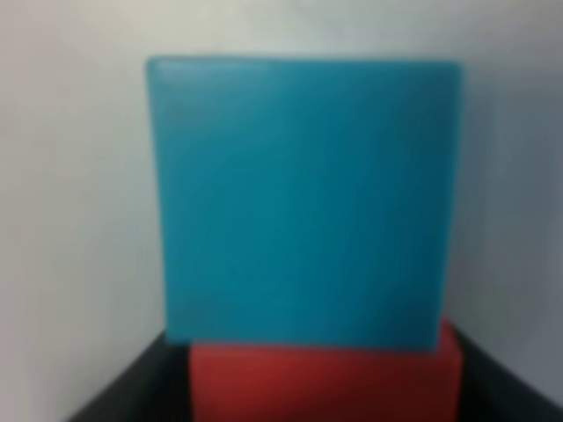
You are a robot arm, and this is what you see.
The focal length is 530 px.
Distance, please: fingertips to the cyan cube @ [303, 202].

Close to 4.7 centimeters.

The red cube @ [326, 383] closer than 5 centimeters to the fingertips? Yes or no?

Yes

